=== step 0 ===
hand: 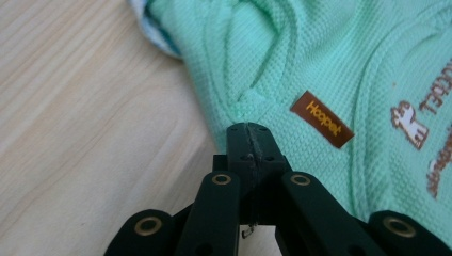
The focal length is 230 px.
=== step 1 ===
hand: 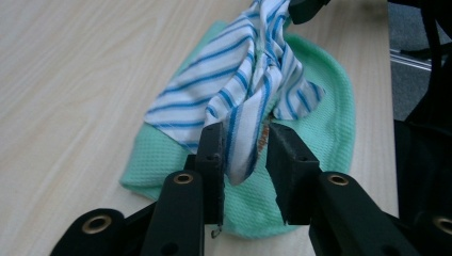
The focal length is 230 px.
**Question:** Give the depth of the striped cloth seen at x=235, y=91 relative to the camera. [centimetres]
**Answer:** 11 centimeters

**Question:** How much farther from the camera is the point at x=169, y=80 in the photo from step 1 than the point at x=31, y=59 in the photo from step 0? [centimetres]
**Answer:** 8 centimeters

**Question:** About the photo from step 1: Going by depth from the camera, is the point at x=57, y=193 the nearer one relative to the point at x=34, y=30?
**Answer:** yes

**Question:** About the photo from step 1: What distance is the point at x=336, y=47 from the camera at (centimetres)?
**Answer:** 23 centimeters

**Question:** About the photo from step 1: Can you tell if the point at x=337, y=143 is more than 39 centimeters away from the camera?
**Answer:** no

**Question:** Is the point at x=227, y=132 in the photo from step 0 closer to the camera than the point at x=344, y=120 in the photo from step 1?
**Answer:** yes

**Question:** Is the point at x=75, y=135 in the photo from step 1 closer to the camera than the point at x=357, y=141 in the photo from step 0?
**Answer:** no

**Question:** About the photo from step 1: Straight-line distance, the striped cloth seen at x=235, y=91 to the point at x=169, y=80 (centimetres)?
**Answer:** 11 centimeters

